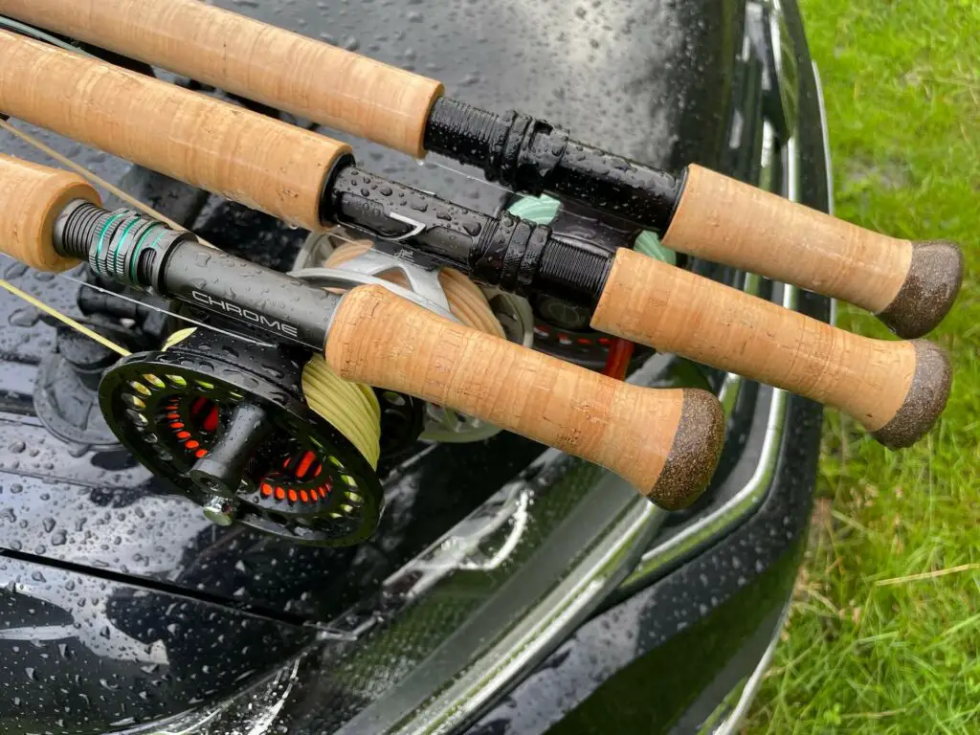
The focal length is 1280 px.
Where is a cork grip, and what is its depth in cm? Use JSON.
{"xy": [532, 395], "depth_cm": 40.7}
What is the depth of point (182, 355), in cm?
43.0
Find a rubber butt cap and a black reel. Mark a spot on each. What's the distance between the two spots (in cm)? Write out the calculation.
Rubber butt cap: at (691, 452), depth ~ 40.0 cm
Black reel: at (242, 439), depth ~ 43.0 cm
Difference across the image ~ 14.6 cm
Depth difference = 43.0 - 40.0 = 3.0 cm
Straight-line distance = sqrt(difference across the image**2 + depth difference**2) = sqrt(14.6**2 + 3.0**2) = 14.9 cm
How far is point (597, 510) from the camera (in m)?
0.554
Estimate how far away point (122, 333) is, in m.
0.496
